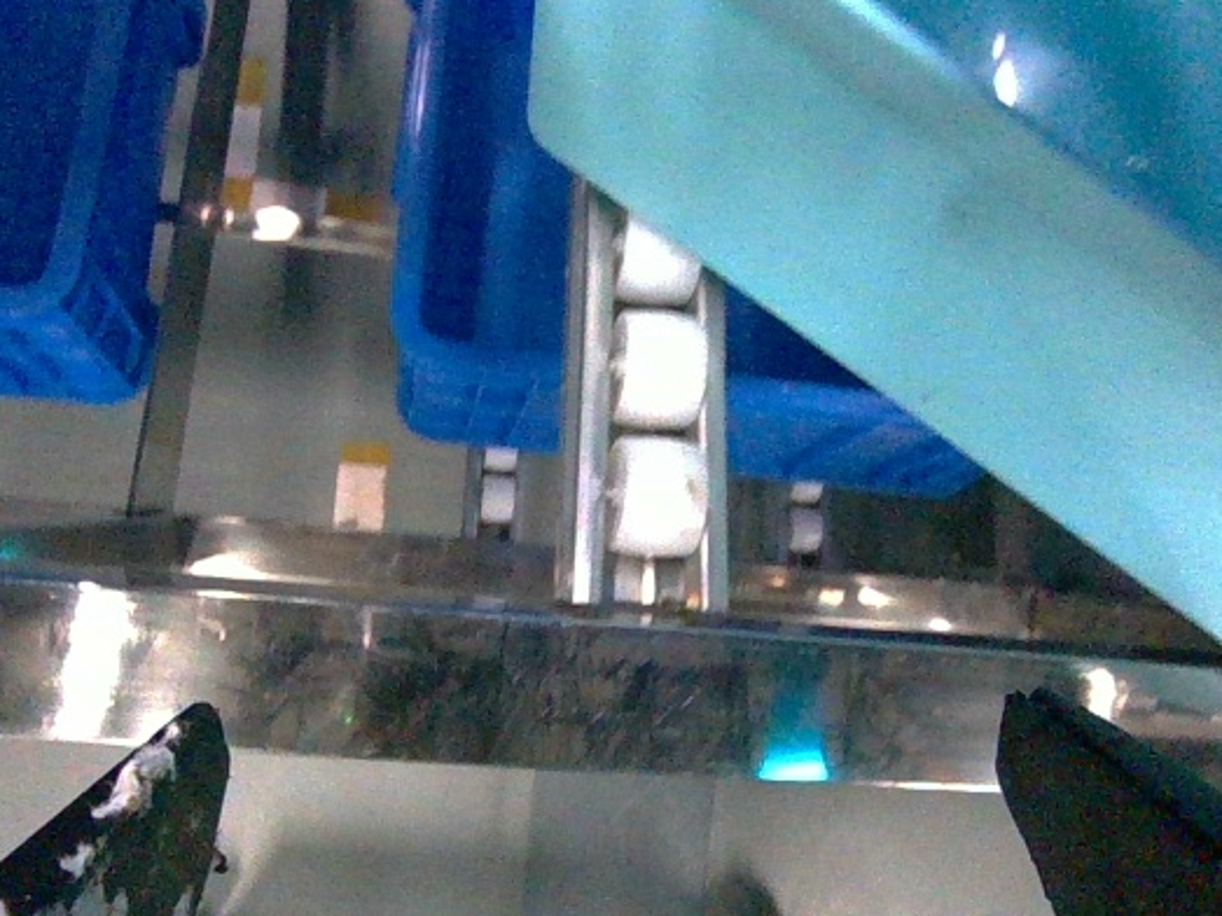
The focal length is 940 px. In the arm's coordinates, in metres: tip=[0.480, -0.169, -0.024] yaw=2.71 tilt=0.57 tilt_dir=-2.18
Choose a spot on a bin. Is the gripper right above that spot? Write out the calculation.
Bin: at (942, 171)
Going straight down, the gripper lands at: (518, 628)
Error right in the picture ~ 0.076 m
Error up in the picture ~ 0.087 m
Picture right, in the arm's axes = (cos(yaw), sin(yaw)) = (cos(2.71), sin(2.71)) = (-0.908, 0.418)
Picture up, in the arm's axes = (-sin(yaw), cos(yaw)) = (-0.418, -0.908)
Move = error right * picture right + error up * picture up = 0.076 * (-0.908, 0.418) + 0.087 * (-0.418, -0.908) = (-0.105, -0.047) m
New position = tip + move = (0.480, -0.169) + (-0.105, -0.047) = (0.375, -0.216) m
Distance to move = sqrt((-0.105)**2 + (-0.047)**2) = 0.115 m
Lined up (within 0.02 m)? 0.115 >= 0.02, so no
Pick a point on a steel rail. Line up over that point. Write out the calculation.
Steel rail: at (475, 653)
Going straight down, the gripper lands at: (518, 628)
Error right in the picture ~ -0.010 m
Error up in the picture ~ -0.006 m
Picture right, in the arm's axes = (cos(yaw), sin(yaw)) = (cos(2.71), sin(2.71)) = (-0.908, 0.418)
Picture up, in the arm's axes = (-sin(yaw), cos(yaw)) = (-0.418, -0.908)
Move = error right * picture right + error up * picture up = -0.010 * (-0.908, 0.418) + (-0.006) * (-0.418, -0.908) = (0.012, 0.001) m
New position = tip + move = (0.480, -0.169) + (0.012, 0.001) = (0.492, -0.168) m
Distance to move = sqrt(0.012**2 + 0.001**2) = 0.012 m
Lined up before the move (within 0.02 m)? 0.012 < 0.02, so yes
